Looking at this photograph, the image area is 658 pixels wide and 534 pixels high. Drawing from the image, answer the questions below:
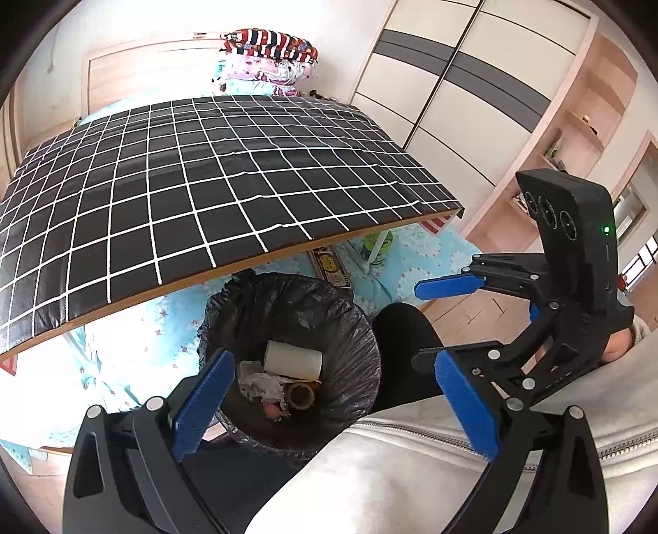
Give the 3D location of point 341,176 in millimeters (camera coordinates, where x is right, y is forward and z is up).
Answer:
(8, 342, 150)

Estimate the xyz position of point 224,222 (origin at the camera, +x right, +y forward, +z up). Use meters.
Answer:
(-0.106, 0.221, 0.056)

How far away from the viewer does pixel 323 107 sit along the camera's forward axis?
0.523 metres

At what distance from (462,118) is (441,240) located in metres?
1.266

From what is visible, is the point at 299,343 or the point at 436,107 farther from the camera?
the point at 436,107

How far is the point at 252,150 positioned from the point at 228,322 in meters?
0.238

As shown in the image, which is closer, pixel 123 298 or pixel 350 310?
pixel 123 298

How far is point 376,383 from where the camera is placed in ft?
1.034

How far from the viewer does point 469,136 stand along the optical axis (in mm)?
1396

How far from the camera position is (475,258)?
0.204 m

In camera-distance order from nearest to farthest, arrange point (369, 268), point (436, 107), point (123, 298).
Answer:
1. point (123, 298)
2. point (369, 268)
3. point (436, 107)

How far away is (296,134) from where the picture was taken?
38.6cm

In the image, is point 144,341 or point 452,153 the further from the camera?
point 452,153

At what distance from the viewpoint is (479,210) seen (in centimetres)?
150.2

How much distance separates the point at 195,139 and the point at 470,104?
72.50 inches

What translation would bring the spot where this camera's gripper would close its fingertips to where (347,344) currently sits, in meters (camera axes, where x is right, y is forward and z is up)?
(0.019, 0.244, -0.061)

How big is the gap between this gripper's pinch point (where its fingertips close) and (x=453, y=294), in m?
0.123

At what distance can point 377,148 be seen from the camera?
0.463 metres

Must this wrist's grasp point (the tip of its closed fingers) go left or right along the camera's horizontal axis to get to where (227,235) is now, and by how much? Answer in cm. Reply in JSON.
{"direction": "left", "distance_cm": 9.9}

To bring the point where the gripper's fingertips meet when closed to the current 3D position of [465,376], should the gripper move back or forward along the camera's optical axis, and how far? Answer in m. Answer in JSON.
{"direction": "back", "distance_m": 0.048}

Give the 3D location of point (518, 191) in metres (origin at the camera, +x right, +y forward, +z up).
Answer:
(1.393, 1.460, 0.684)

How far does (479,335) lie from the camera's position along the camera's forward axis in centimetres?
130.5

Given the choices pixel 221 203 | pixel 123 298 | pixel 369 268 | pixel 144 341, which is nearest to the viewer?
pixel 123 298

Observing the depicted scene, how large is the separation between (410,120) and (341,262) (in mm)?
1777

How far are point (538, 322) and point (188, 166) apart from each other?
376 mm

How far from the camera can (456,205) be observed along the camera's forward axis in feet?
1.404

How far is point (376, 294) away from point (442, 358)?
1.677ft
